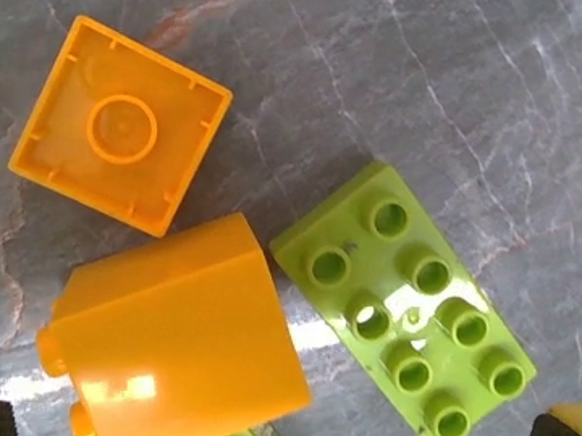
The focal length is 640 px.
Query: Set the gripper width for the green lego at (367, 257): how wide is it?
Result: 3.0 centimetres
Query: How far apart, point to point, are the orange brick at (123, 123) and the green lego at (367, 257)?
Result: 5.8 centimetres
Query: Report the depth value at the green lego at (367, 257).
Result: 13.6 centimetres
